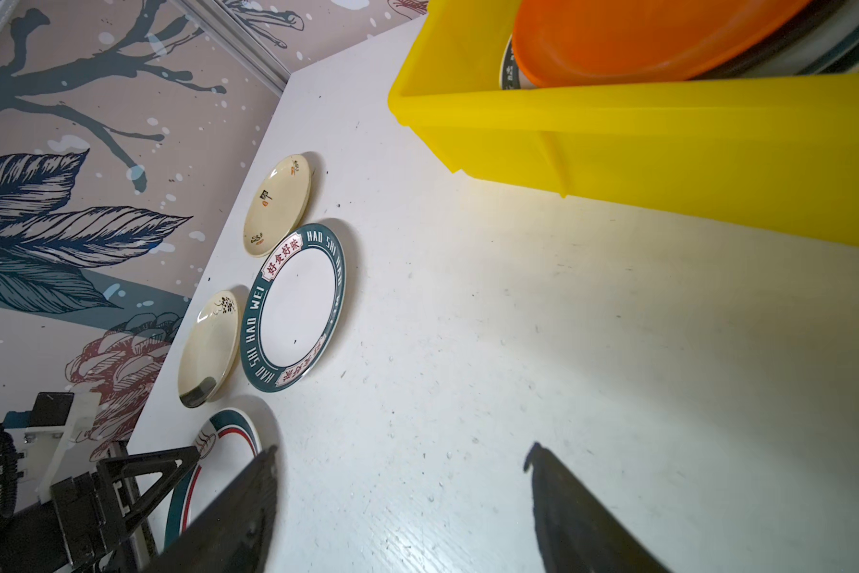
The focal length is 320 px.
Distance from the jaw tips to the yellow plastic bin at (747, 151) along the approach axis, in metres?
That'd be 0.066 m.

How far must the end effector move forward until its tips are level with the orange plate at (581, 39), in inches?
Roughly 6.9 in ahead of the tips.

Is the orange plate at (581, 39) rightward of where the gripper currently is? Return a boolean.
true

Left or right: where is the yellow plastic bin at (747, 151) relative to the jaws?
Right, as far as I can tell.

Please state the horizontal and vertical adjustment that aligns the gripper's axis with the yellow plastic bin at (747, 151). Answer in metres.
It's 0.127 m to the right and 0.074 m up in the gripper's frame.

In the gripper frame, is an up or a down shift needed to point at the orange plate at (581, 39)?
For pointing at the orange plate at (581, 39), the required vertical shift in the gripper frame is up.

